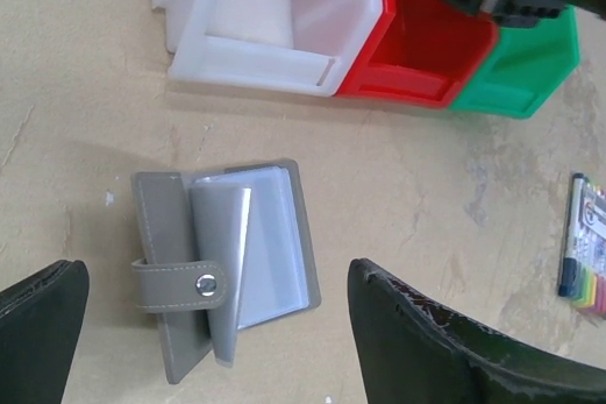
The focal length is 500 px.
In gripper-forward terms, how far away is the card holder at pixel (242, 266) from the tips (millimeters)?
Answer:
around 63 mm
